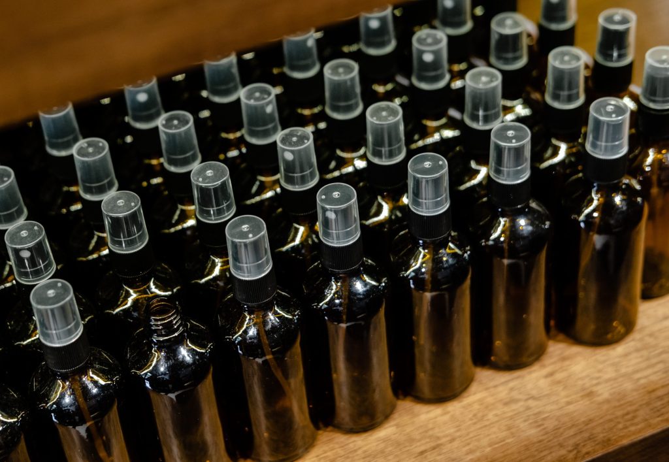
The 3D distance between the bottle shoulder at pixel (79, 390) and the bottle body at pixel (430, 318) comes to 20 centimeters.
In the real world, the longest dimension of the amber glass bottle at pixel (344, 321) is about 13 centimeters.
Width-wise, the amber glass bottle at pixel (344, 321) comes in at 4 centimeters.
